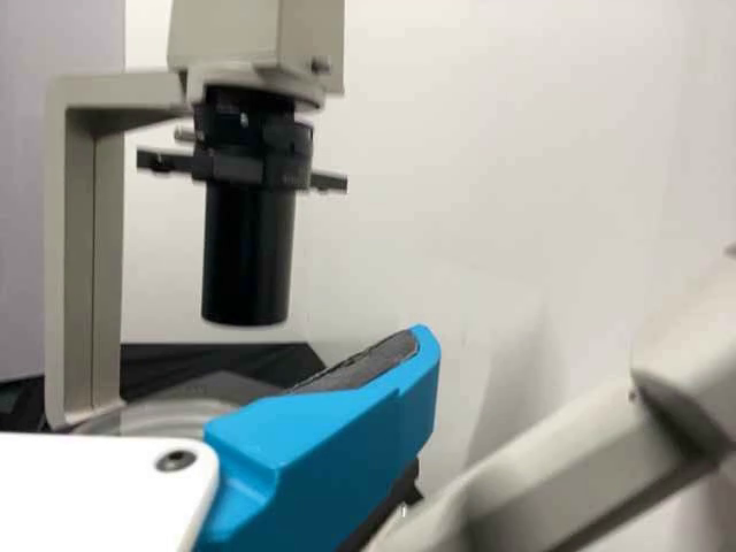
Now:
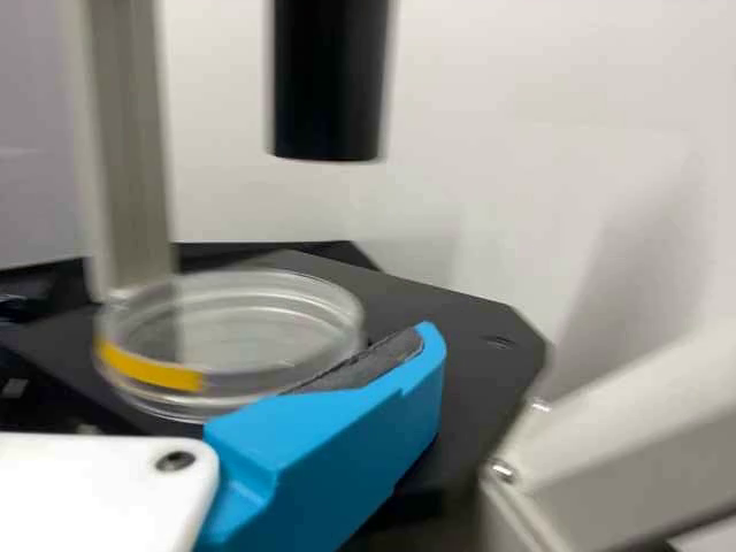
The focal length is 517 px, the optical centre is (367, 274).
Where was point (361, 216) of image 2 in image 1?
[314, 321]
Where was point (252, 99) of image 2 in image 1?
hidden
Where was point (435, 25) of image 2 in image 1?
[376, 168]
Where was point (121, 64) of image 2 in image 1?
[99, 229]
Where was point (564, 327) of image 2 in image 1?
[471, 440]
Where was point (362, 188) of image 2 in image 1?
[316, 294]
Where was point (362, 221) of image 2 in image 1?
[315, 325]
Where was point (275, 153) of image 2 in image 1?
[208, 317]
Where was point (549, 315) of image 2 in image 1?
[459, 426]
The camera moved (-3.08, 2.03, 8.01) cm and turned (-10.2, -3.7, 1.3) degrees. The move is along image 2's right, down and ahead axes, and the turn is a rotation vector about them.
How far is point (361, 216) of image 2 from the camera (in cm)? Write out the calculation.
Same point in image 1: (314, 321)
Lens distortion: small
With the camera's turn undone = (314, 321) rotated by (10.2, 3.7, -1.3) degrees = (348, 229)
Parallax in x = 348 − 361 = -13 px
Pixels from centre = 348 − 367 = -19 px
Depth = (focal length × move right − pixels from centre × move ahead) / parallax = (517 × (-3.08) − (-19) × 8.01) / (-13) = (-1592.36 − (-152.19)) / (-13) = -1440.17 / (-13) = 110.8 cm
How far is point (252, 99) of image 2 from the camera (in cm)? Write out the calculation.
Same point in image 1: hidden, so can't triangulate
Depth ≈ 105.0 cm
